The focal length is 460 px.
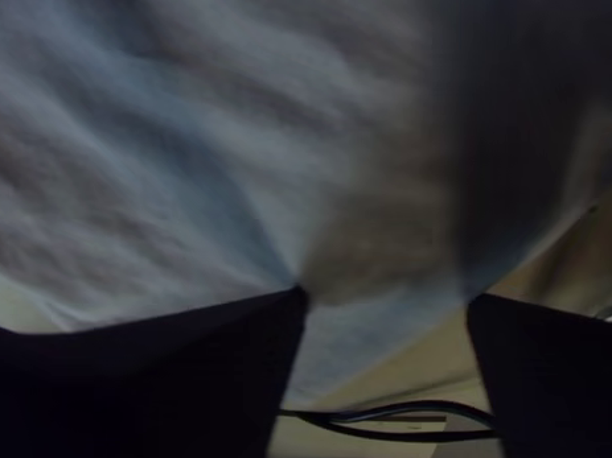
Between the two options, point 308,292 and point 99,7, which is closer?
point 99,7

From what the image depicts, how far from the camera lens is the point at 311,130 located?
0.256 ft

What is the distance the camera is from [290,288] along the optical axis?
11.5 centimetres

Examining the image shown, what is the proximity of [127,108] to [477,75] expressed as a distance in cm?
6.4

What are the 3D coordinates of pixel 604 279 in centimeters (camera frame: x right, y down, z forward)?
(7.6, 1.5, 9.9)

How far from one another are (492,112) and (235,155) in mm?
47

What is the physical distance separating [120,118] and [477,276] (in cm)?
8.6

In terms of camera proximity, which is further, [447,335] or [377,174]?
[447,335]

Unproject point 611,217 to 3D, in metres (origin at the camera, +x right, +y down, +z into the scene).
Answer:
(0.065, -0.001, 0.082)

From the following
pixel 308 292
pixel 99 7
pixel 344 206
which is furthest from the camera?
pixel 308 292

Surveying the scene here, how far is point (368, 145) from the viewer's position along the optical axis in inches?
3.10

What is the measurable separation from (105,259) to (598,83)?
113mm

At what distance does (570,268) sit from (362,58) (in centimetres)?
7.4

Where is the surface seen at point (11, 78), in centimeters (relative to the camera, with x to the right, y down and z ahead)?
(-6.4, -2.9, 7.7)

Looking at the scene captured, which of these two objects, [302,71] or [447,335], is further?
[447,335]

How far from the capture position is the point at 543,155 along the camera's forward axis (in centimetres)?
7.3

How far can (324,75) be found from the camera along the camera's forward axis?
6.9 centimetres

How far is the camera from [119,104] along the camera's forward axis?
80 mm

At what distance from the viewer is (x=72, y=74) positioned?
7.6cm

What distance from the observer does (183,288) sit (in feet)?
0.38

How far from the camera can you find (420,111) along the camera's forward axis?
0.07 metres

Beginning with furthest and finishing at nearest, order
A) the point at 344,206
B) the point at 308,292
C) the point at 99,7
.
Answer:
the point at 308,292, the point at 344,206, the point at 99,7

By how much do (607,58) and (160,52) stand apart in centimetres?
7.3
